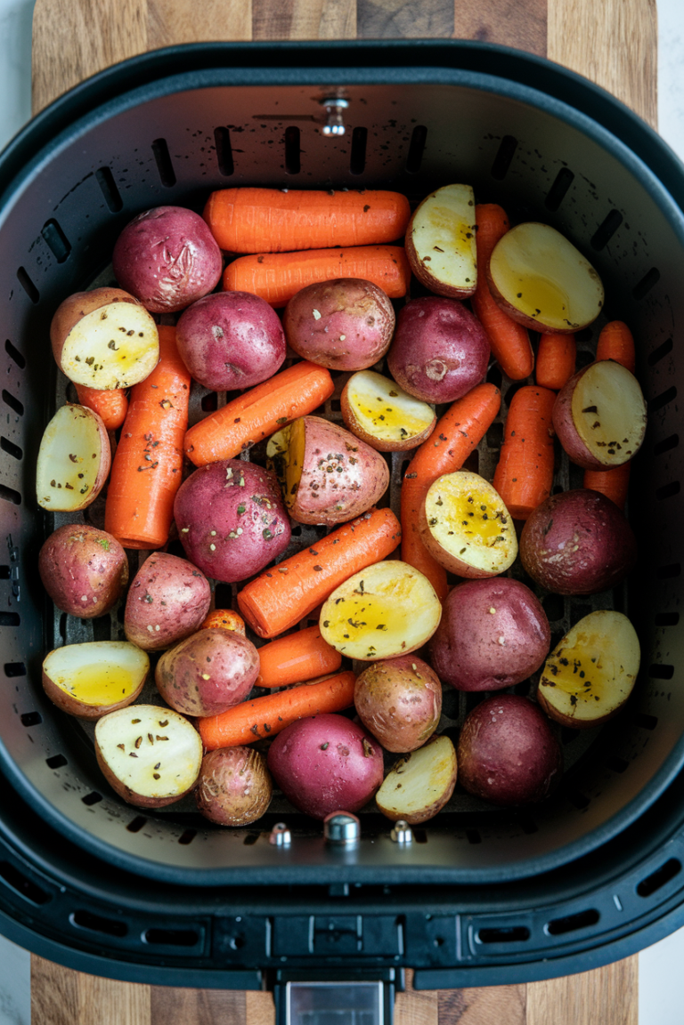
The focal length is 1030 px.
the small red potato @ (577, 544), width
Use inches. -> 1.6
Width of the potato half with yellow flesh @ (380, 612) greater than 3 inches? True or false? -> False.
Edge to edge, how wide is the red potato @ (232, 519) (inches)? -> 1.9
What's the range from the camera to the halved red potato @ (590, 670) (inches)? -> 15.8
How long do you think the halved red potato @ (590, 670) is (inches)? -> 1.9
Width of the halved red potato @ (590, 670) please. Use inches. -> 1.3
